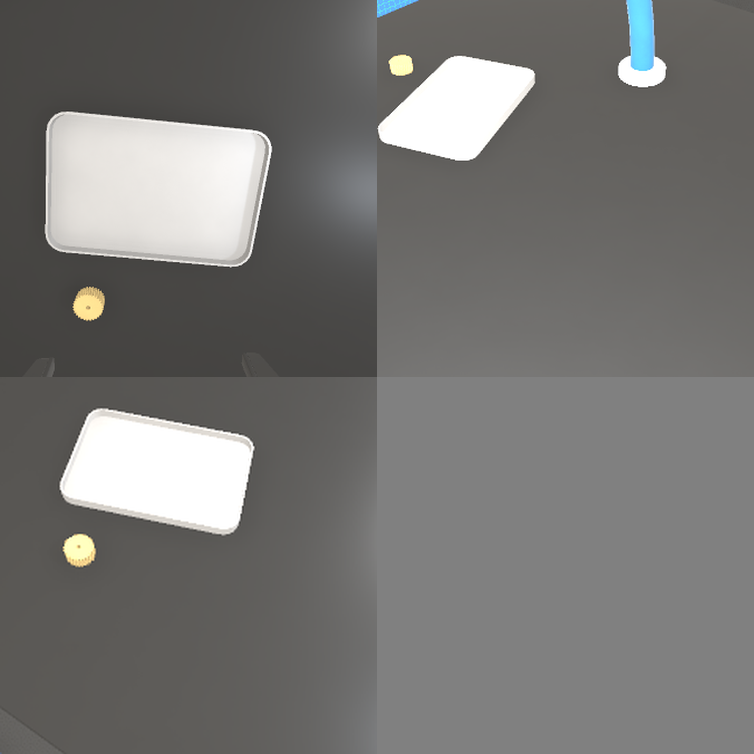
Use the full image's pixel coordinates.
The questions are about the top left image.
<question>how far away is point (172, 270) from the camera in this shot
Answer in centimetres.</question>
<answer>46.9 centimetres</answer>
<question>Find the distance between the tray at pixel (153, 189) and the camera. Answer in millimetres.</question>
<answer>435 millimetres</answer>
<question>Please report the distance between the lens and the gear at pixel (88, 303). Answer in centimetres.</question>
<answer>44.3 centimetres</answer>
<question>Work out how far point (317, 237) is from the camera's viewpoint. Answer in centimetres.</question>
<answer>48.2 centimetres</answer>
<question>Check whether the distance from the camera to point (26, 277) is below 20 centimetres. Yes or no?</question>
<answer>no</answer>
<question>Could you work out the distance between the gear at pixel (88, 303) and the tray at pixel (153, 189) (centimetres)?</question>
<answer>18.8 centimetres</answer>
